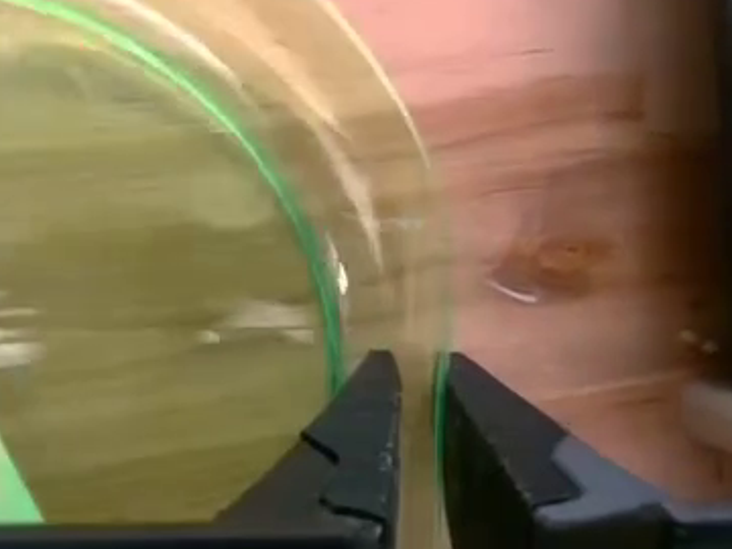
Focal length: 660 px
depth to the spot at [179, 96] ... 11 cm
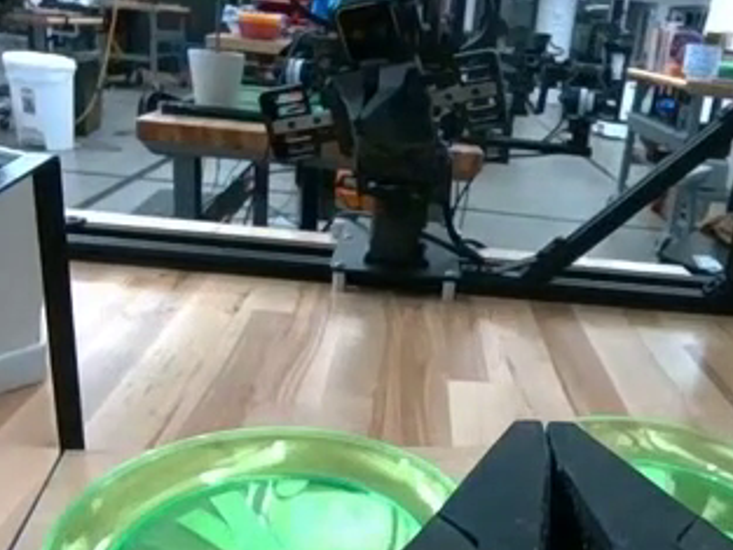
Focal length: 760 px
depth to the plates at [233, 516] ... 32 cm
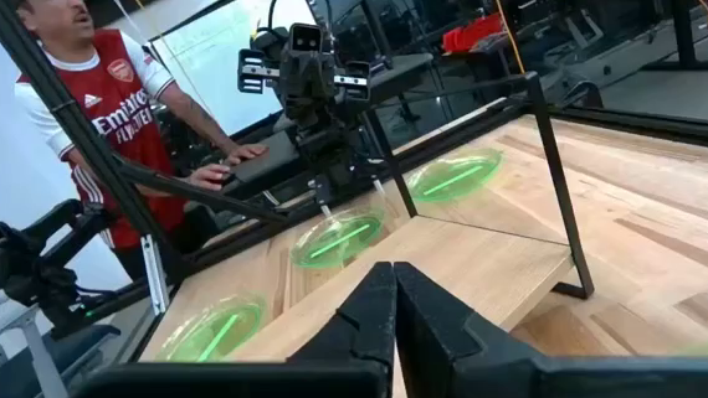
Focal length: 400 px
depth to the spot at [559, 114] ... 67 cm
